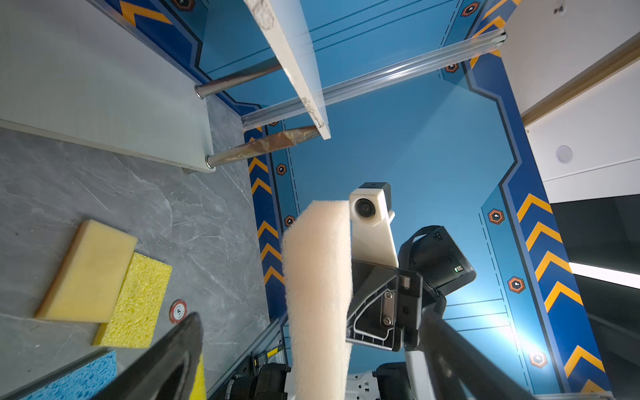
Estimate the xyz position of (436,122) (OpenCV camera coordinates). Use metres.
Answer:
(0.429, -0.236, 0.772)

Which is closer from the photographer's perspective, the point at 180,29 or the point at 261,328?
the point at 180,29

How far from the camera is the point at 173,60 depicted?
594 mm

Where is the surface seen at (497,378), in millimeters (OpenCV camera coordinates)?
(51, 46, 61)

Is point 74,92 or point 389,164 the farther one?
point 389,164

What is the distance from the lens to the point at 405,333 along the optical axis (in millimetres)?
213

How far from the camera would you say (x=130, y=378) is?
6.1 centimetres

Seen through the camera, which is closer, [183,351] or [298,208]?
[183,351]

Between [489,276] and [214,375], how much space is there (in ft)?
2.628

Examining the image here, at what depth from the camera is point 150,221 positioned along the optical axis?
417mm

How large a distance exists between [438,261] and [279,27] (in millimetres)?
279

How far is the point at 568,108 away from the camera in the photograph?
168.1 centimetres

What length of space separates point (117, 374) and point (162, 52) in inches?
25.06

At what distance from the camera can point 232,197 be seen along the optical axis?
0.702m

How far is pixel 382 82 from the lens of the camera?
812 mm

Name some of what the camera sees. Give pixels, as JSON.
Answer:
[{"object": "pale sponge", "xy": [319, 294]}]

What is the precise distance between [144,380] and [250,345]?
0.687m

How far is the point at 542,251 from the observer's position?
2.192 feet
